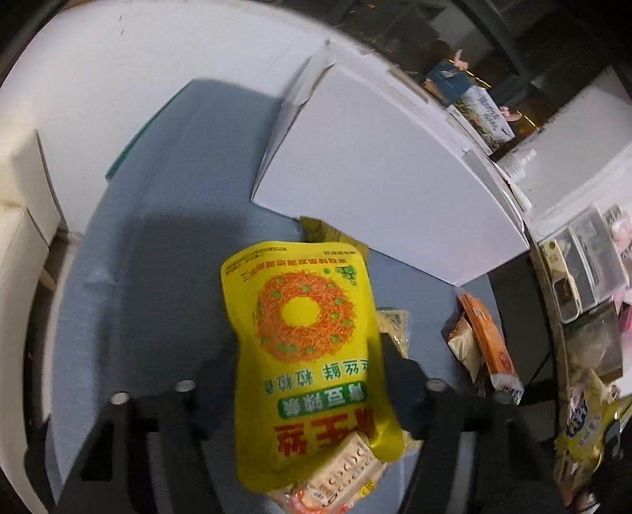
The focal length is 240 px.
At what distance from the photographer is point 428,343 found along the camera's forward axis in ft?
0.701

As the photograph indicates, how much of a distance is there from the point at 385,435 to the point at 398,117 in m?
0.155

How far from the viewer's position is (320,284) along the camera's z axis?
11.6 centimetres

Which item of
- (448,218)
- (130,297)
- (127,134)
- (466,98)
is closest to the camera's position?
(130,297)

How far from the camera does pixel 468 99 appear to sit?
1.544 feet

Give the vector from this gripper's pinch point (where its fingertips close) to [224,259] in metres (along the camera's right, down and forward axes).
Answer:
(-0.055, -0.044, 0.017)

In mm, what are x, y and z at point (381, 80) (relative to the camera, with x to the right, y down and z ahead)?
(90, -251, 231)

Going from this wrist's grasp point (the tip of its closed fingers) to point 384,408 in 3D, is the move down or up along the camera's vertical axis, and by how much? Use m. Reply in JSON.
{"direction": "down", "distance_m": 0.020}

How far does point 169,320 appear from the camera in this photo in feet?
0.377

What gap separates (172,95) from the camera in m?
0.240

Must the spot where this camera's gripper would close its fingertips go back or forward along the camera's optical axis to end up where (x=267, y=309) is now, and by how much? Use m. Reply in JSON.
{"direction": "back", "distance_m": 0.020}

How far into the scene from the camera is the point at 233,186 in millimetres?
175

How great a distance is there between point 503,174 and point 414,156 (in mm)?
741

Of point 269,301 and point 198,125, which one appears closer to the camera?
point 269,301

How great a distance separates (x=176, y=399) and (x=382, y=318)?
0.142m

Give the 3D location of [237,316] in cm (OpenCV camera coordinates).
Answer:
(-3.7, 2.1, 11.7)

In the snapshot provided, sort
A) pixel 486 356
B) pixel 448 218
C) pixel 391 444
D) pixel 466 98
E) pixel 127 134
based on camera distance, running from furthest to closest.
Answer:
pixel 466 98
pixel 127 134
pixel 486 356
pixel 448 218
pixel 391 444

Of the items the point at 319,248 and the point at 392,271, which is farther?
the point at 392,271

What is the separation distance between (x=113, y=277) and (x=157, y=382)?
0.064 metres

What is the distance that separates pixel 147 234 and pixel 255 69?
276 mm

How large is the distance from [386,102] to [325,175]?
6.5cm

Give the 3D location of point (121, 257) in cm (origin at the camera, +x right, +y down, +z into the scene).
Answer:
(-11.3, -1.0, 11.2)

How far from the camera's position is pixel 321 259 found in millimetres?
127

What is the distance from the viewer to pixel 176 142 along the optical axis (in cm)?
16.4

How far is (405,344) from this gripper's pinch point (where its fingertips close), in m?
0.085

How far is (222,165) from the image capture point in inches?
7.05

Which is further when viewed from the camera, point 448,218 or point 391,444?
point 448,218
